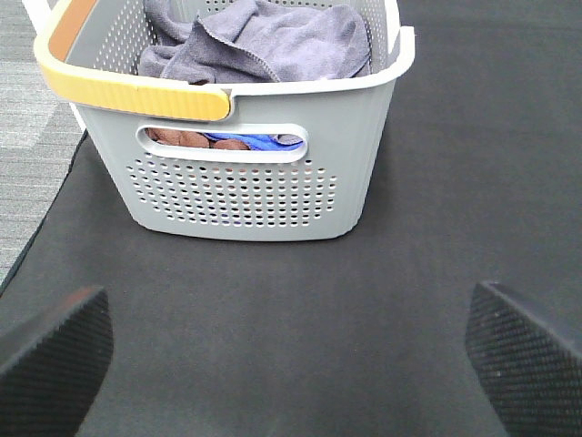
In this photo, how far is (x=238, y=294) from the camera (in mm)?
397

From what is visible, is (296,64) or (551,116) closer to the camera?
(296,64)

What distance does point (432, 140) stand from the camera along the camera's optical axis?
523 millimetres

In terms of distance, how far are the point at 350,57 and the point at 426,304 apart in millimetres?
268

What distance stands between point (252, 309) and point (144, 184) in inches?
5.52

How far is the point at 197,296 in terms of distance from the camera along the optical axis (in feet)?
1.298

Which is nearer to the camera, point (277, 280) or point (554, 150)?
point (277, 280)

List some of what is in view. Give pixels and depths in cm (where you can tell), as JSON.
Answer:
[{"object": "grey perforated basket", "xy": [237, 187], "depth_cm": 35.7}, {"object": "towel", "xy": [274, 41], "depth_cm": 51.2}, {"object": "blue cloth", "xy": [259, 140]}]

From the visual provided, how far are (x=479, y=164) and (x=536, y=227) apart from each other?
0.092 m

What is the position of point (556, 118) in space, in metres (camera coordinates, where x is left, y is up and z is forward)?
(-0.323, 0.096, 0.547)

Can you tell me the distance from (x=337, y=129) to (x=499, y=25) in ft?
1.681

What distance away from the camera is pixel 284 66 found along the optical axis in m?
0.477

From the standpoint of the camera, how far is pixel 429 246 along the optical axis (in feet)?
1.414

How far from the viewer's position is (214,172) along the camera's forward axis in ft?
1.128

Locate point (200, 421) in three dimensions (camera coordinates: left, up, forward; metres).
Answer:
(0.065, -0.163, 0.332)

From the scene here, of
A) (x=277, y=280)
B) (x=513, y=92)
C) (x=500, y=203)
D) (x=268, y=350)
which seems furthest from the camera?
(x=513, y=92)

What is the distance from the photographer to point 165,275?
1.343 feet

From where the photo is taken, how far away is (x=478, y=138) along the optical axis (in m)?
0.525
